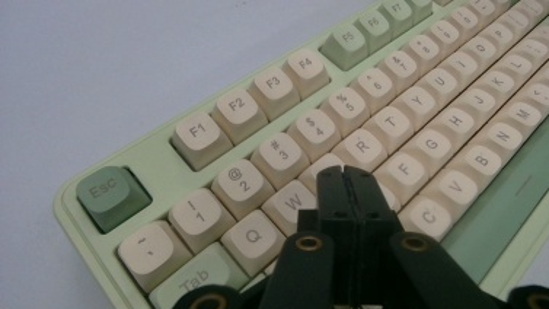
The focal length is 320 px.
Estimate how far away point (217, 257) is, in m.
0.105
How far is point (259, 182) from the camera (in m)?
0.117
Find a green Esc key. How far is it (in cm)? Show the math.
Location: (111, 194)
Edges: (96, 172), (127, 218)
Apparent span = sqrt((127 - 96)**2 + (218 - 172)**2) = 55 px
Real span ~ 1.9 cm
Distance = focal length * real span / apparent span = 320 * 1.9 / 55 = 11.1 cm
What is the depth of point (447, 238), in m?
0.119
